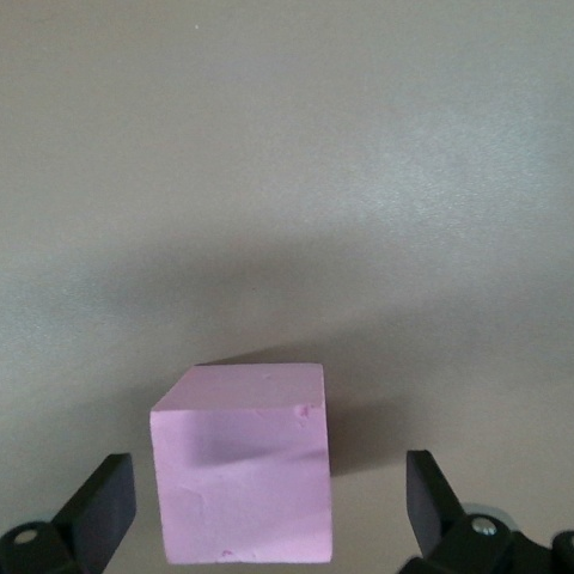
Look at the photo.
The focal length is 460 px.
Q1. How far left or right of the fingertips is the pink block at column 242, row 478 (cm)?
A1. left 1.1 centimetres

